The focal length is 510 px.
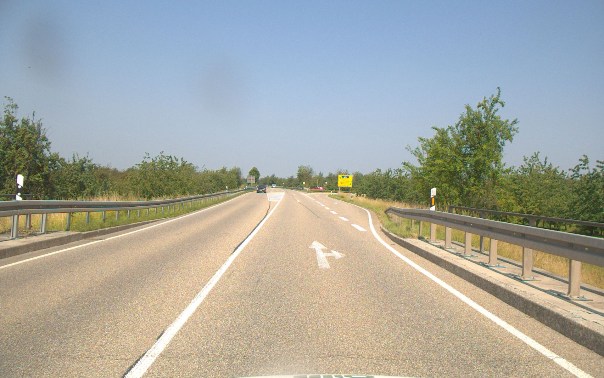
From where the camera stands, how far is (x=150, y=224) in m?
18.9

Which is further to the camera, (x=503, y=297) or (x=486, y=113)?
(x=486, y=113)

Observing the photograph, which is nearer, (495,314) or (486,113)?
(495,314)

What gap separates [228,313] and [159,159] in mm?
60704

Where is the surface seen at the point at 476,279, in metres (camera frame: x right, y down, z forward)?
(2.76, 1.45, 8.27)

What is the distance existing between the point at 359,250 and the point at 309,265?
8.67 ft

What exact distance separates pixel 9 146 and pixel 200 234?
18.8 meters

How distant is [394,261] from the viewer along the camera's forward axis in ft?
34.0

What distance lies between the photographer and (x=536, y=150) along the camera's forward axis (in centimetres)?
4613

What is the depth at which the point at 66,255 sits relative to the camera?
33.5 feet

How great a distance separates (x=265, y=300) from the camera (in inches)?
262

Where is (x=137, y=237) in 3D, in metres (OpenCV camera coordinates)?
(-4.70, 1.37, 14.04)

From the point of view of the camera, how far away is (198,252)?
11.0 metres

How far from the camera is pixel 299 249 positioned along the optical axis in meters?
11.9

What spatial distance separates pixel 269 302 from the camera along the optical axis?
668 cm

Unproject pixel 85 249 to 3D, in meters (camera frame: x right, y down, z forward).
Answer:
(-4.98, 1.35, 11.40)

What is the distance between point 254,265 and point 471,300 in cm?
398

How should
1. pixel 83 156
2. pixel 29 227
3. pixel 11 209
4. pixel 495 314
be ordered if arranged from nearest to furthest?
pixel 495 314
pixel 11 209
pixel 29 227
pixel 83 156

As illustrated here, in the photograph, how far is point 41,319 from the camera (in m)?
5.66

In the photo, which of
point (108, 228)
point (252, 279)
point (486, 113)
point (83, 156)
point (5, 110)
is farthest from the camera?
point (83, 156)

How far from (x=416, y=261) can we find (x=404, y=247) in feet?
8.09

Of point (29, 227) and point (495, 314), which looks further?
point (29, 227)

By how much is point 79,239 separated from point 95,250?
2366 mm
